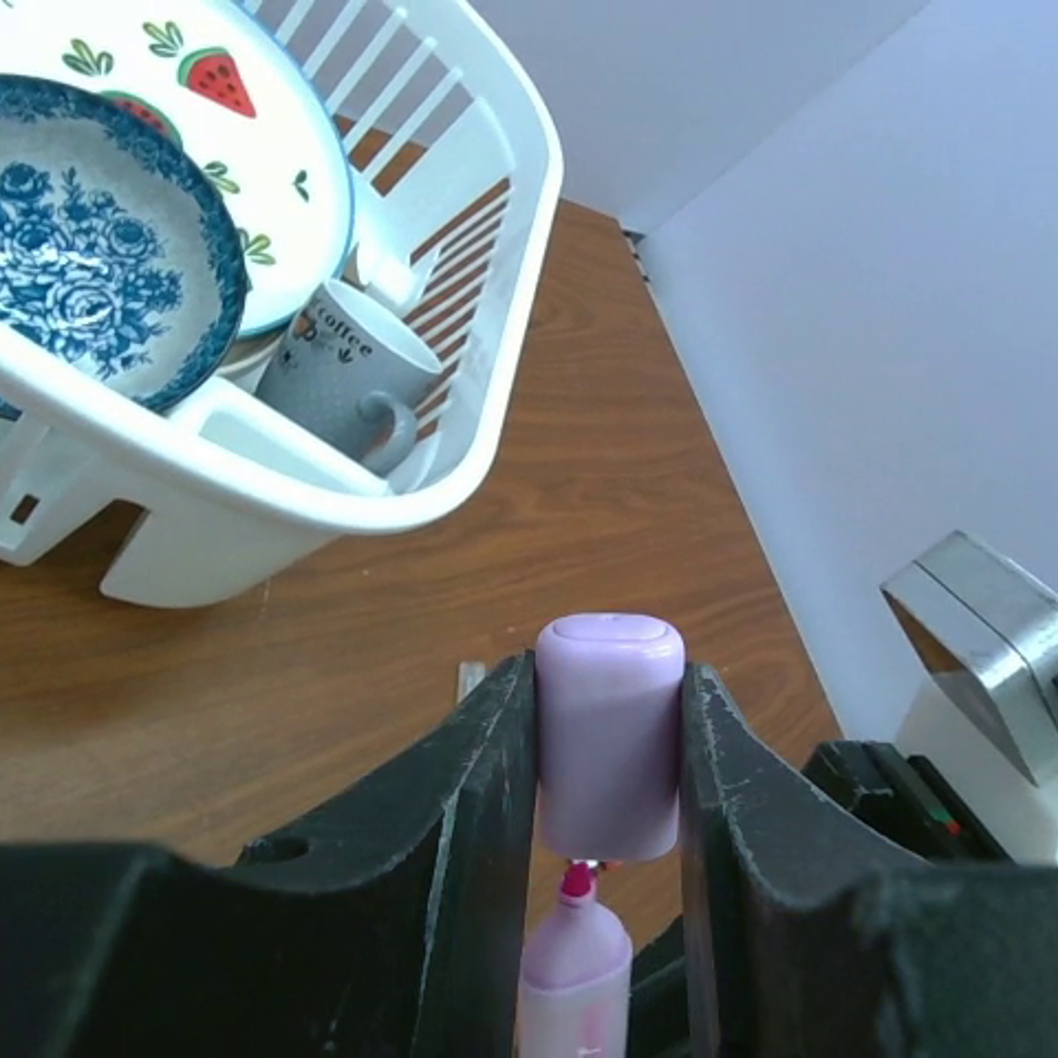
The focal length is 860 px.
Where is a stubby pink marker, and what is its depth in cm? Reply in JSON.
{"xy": [609, 671], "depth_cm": 13.0}
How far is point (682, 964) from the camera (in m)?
0.198
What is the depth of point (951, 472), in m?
0.817
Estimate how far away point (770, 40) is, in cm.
77.0
